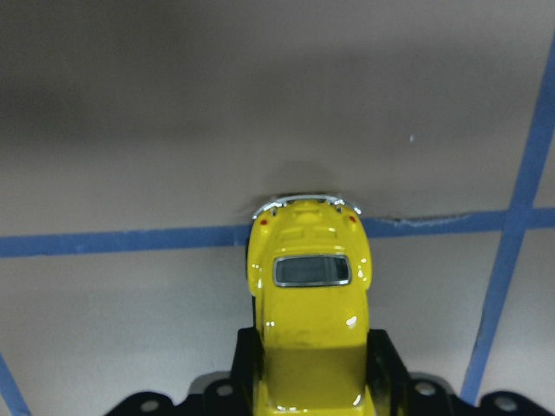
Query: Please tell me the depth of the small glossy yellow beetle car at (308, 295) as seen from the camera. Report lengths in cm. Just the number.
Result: 13.6
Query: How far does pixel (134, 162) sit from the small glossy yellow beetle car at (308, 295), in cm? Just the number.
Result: 8.2
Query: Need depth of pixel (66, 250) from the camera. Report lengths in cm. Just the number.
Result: 16.9
